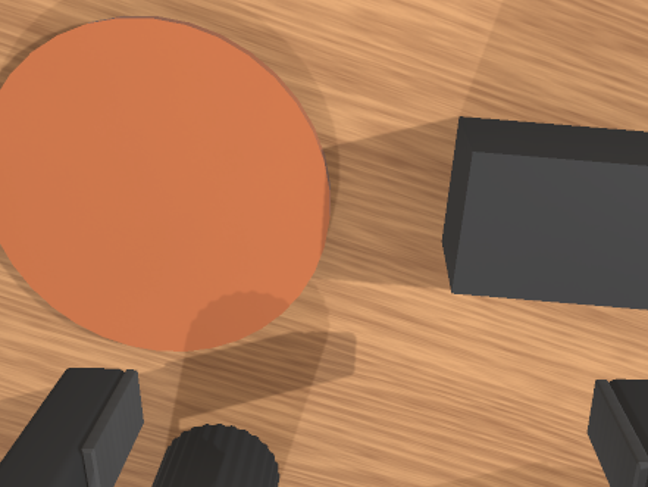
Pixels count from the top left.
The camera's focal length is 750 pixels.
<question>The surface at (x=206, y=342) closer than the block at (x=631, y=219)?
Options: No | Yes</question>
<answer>No</answer>
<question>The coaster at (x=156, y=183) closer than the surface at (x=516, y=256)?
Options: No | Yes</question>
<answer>No</answer>
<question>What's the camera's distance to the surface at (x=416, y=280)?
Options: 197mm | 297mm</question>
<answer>197mm</answer>
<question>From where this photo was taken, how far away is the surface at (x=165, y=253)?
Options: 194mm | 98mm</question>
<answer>194mm</answer>
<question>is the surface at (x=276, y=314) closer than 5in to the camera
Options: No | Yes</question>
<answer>No</answer>
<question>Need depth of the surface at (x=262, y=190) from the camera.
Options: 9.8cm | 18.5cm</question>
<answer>18.5cm</answer>
